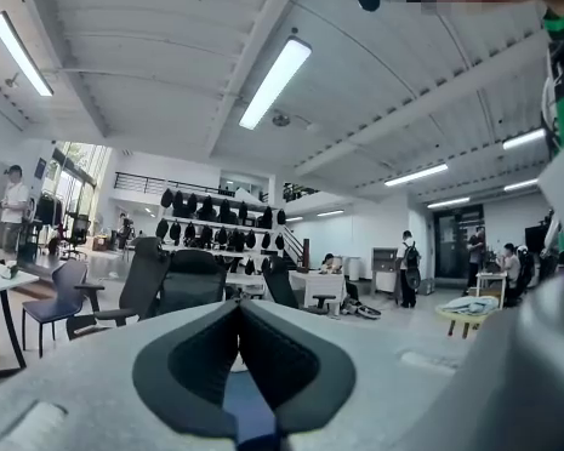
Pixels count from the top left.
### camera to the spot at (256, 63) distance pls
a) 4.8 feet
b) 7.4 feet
a

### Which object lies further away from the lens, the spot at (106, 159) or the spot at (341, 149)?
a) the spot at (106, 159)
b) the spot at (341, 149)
a

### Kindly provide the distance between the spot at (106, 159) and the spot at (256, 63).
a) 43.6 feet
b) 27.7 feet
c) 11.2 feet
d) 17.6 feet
d

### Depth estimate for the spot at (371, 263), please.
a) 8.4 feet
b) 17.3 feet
b

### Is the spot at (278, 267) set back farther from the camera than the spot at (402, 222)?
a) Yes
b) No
b

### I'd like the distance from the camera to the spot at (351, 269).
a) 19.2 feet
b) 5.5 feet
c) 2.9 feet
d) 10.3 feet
a

